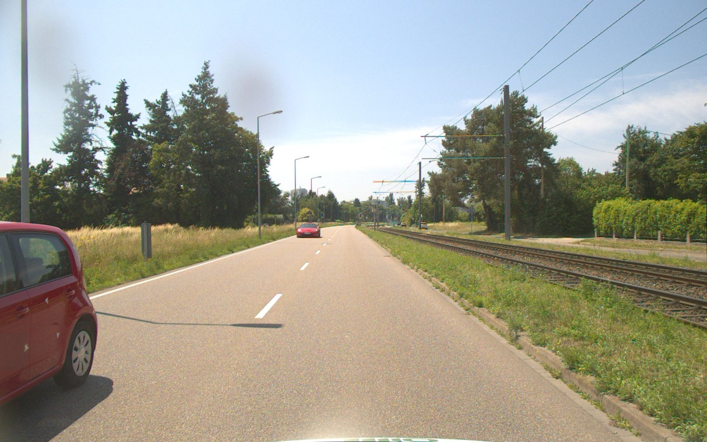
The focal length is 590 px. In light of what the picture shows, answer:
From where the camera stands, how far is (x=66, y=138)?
262 ft

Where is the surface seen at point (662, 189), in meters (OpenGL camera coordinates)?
(30.63, 2.69, -60.07)

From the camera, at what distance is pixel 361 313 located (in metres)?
9.93

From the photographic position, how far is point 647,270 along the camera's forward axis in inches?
733

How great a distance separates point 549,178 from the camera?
60.7m

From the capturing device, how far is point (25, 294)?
4.36m

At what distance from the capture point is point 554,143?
189ft

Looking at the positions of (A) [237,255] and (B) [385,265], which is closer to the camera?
(B) [385,265]

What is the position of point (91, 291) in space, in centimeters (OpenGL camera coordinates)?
(-250, -66, -555)

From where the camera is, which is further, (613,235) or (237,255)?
(613,235)

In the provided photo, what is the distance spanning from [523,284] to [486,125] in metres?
53.9

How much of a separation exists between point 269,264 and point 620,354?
52.0ft

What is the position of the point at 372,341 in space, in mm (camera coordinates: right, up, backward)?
(171, -1539, -7708)

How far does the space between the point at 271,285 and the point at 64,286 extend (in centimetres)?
907

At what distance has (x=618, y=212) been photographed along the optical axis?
139 ft

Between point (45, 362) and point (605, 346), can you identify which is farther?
point (605, 346)

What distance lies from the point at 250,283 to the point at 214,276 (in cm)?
229

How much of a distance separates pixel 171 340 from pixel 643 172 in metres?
62.4

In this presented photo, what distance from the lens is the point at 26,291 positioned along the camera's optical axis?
4.35 m

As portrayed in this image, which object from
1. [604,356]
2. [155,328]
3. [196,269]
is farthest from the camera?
[196,269]

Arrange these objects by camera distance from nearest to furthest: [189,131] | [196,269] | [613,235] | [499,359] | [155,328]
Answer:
[499,359] < [155,328] < [196,269] < [613,235] < [189,131]

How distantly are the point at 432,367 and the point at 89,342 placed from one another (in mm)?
3416

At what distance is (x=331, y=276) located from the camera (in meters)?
16.5
